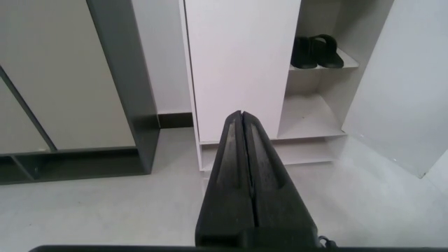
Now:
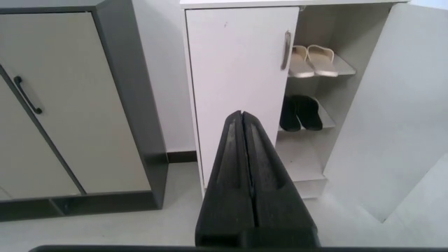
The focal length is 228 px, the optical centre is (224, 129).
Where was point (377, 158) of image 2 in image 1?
[417, 92]
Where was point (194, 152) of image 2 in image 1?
[190, 115]
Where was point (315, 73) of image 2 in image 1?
out of view
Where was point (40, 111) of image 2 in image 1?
out of view
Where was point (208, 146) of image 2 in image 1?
[204, 83]
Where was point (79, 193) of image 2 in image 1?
[48, 149]
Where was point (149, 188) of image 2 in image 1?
[134, 147]
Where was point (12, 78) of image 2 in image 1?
out of view
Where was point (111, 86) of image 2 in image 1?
out of view
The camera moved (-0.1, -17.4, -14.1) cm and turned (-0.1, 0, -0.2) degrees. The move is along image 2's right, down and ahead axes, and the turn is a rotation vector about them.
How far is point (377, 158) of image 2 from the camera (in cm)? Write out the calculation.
Same point in image 1: (417, 92)
Lens distortion: small
Corrected for the turn = (417, 92) rotated by (0.1, 0, 0.2) degrees = (417, 92)
Shift in y = 92 - 158 = -66 px
Pixels from centre = 92 - 129 = -37 px
Depth = (focal length * move down - pixels from centre * move ahead) / shift = (228 * (-17.4) - (-37) * (-14.1)) / (-66) = (-3967.2 - 521.7) / (-66) = -4488.9 / (-66) = 68.0 cm
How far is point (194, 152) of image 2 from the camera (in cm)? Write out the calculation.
Same point in image 1: (190, 115)
Lens distortion: small
Corrected for the turn = (190, 115) rotated by (0.1, 0, 0.2) degrees = (190, 114)
Shift in y = 114 - 152 = -38 px
Pixels from centre = 114 - 129 = -15 px
Depth = (focal length * move down - pixels from centre * move ahead) / shift = (228 * (-17.4) - (-15) * (-14.1)) / (-38) = (-3967.2 - 211.5) / (-38) = -4178.7 / (-38) = 110.0 cm
